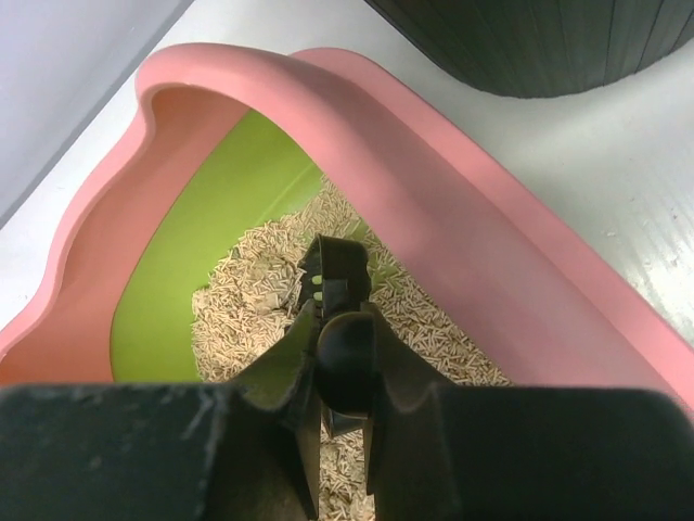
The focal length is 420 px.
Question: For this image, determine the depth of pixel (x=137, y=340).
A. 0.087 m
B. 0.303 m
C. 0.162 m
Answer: B

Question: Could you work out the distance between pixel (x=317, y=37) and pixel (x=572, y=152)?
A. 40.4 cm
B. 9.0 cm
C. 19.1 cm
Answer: C

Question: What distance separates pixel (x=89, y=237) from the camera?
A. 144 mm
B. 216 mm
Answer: B

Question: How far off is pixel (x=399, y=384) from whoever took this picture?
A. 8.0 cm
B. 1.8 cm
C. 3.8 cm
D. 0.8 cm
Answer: A

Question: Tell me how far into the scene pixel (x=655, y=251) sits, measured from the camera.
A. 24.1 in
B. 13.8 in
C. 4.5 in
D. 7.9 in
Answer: D

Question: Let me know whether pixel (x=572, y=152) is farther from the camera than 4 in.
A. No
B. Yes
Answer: B

